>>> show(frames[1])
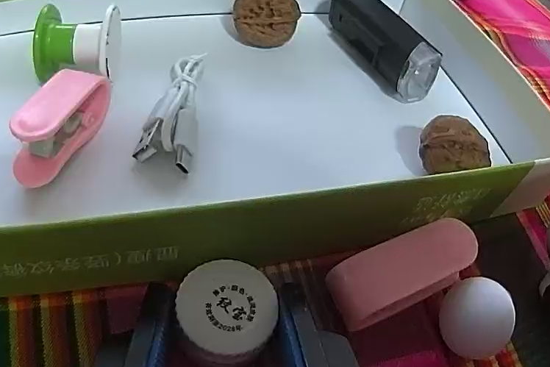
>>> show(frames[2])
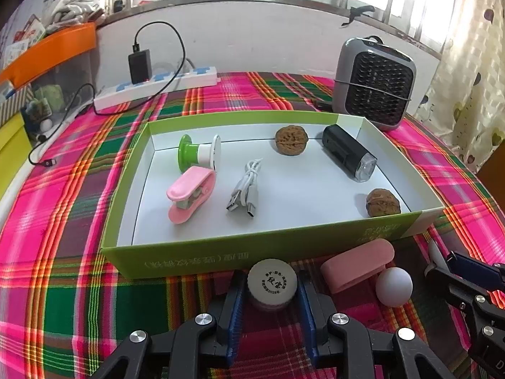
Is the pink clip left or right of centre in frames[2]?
right

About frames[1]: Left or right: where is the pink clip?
right

